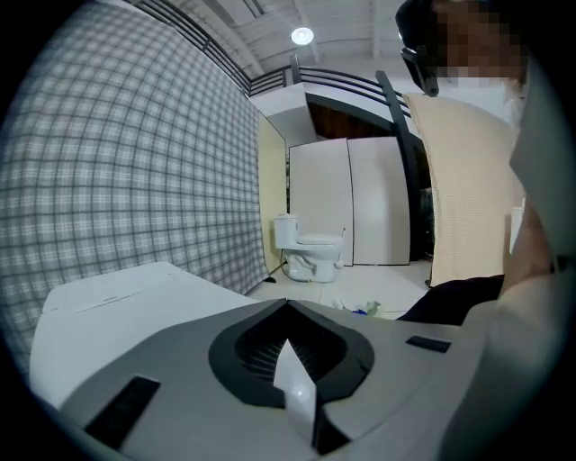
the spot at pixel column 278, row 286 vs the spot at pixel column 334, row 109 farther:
spot at pixel column 334, row 109
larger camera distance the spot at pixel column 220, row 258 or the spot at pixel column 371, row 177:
spot at pixel column 371, row 177
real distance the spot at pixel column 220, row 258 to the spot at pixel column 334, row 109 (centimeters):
272.8
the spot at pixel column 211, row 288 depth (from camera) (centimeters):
26.3
